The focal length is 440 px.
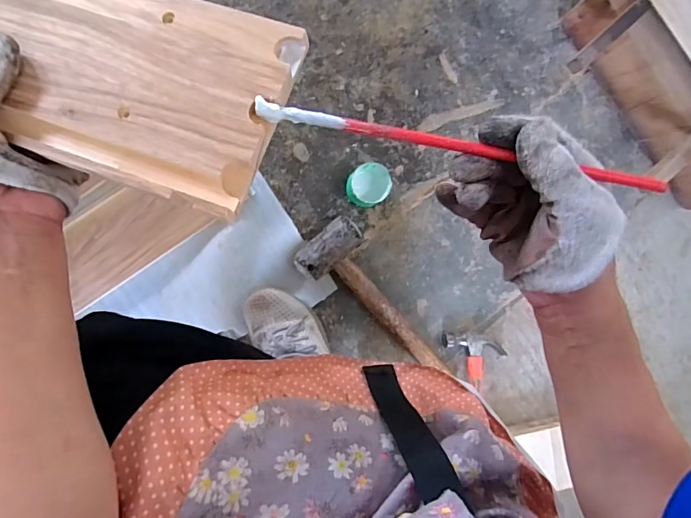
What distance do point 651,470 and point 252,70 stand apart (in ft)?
1.172

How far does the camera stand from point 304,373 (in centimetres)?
40.3

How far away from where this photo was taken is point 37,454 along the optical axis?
22.4 centimetres

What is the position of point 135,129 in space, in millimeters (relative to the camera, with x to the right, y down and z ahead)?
(-121, -75, 253)

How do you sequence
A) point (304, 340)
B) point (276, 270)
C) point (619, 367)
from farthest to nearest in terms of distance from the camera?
point (276, 270), point (304, 340), point (619, 367)

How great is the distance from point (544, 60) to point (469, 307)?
45.2 centimetres

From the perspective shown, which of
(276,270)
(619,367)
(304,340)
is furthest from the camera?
(276,270)

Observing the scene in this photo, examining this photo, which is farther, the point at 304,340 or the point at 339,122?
the point at 304,340

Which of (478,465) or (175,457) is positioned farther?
(478,465)

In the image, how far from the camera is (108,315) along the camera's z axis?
0.487 metres

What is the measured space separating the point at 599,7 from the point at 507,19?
13.9 centimetres

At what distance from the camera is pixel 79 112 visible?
25.9 cm

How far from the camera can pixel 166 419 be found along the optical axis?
29.1 cm

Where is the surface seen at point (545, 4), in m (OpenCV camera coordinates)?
(0.351, -0.447, 0.771)

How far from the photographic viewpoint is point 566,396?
31.7 centimetres

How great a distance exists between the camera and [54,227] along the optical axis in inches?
10.49

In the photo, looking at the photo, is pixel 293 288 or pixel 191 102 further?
pixel 293 288

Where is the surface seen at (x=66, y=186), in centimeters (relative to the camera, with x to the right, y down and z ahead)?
(-17.6, -4.6, 27.7)

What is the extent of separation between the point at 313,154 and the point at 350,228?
144mm

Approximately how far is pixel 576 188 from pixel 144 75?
10.04 inches

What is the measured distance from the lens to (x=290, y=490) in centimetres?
30.4

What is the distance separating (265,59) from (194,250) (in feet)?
1.557

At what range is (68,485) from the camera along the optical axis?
0.229 meters
